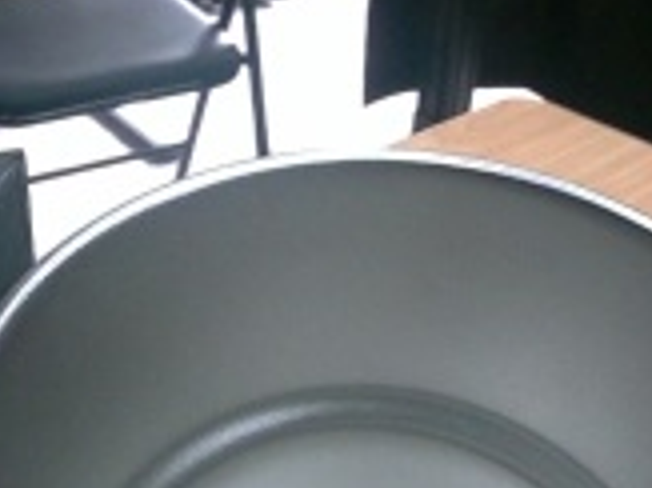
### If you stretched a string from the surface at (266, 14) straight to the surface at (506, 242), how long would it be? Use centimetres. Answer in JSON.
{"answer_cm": 250.7}

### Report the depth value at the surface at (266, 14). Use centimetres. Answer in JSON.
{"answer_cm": 250.1}

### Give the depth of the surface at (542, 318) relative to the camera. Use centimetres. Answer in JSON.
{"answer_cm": 9.6}

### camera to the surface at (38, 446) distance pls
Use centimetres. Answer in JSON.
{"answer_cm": 8.0}

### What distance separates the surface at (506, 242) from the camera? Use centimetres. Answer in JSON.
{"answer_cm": 9.5}

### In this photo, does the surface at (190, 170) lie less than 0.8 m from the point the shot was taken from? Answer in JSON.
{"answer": false}

